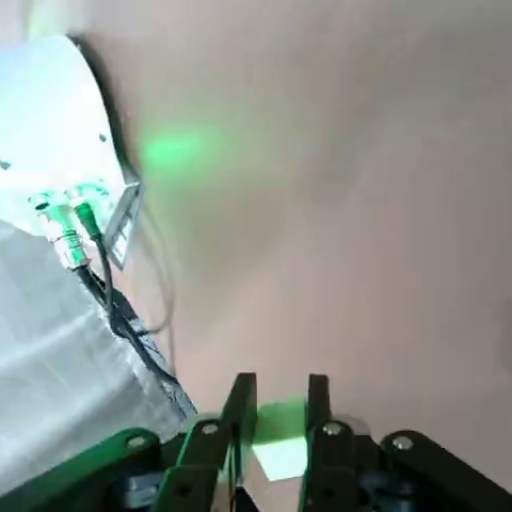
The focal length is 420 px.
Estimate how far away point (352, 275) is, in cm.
24.0
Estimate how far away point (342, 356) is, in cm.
27.1
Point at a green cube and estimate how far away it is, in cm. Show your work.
Location: (280, 457)
Edge pixels: (278, 402), (280, 480)
Span in the image = sqrt((280 - 278)^2 + (480 - 402)^2) = 78 px
Actual span ≈ 2.8 cm
Distance = focal length * actual span / span in the image = 420 * 2.8 / 78 = 15.1 cm
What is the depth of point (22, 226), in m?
0.41
